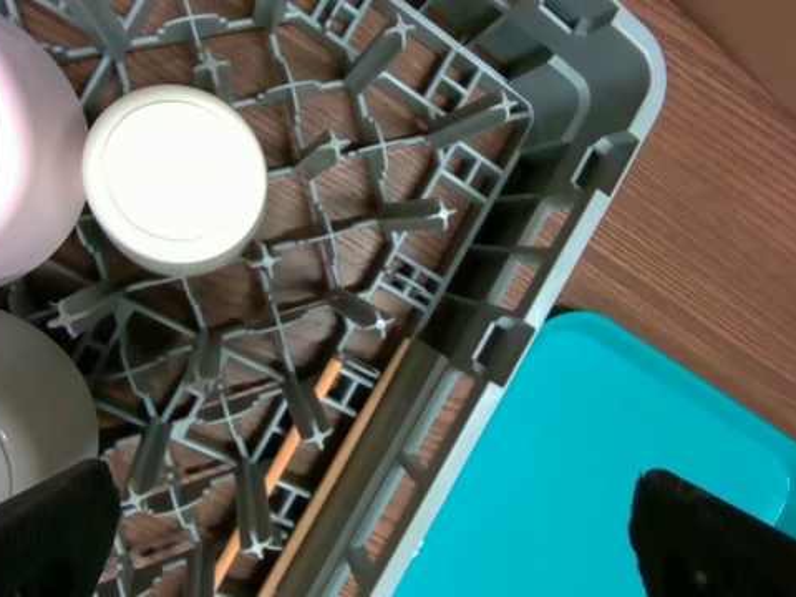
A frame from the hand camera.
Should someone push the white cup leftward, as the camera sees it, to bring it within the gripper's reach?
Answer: No
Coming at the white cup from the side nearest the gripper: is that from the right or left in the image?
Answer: Right
